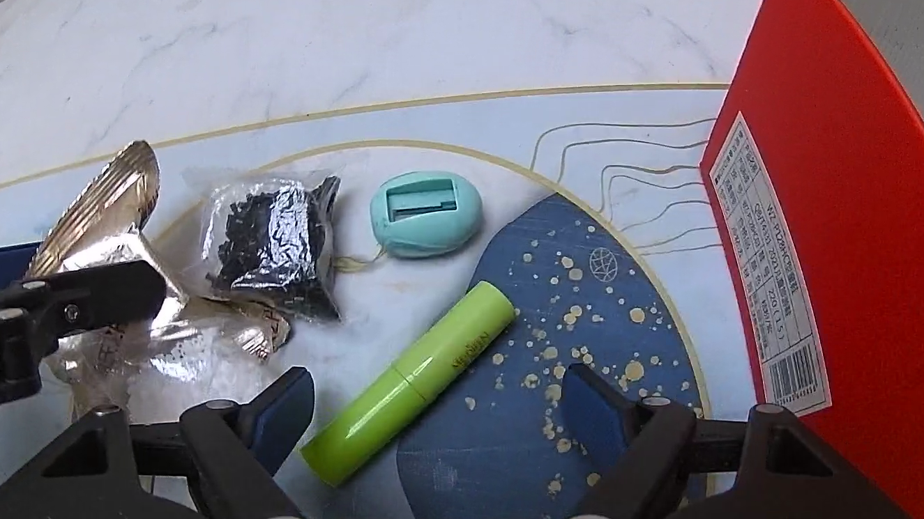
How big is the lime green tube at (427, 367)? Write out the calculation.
Physical size ~ 8.1 cm
Opposite edges: (316, 473), (504, 295)
Apparent size = sqrt((504 - 316)**2 + (473 - 295)**2) = 259 px
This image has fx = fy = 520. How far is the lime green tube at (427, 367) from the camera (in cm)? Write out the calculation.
Distance = focal length * physical size / apparent size = 520 * 8.1 / 259 = 16.3 cm
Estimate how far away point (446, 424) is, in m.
0.160
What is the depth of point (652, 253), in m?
0.178
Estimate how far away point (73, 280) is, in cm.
12.3
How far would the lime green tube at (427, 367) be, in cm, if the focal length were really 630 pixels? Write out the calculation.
Distance = focal length * physical size / apparent size = 630 * 8.1 / 259 = 19.7 cm
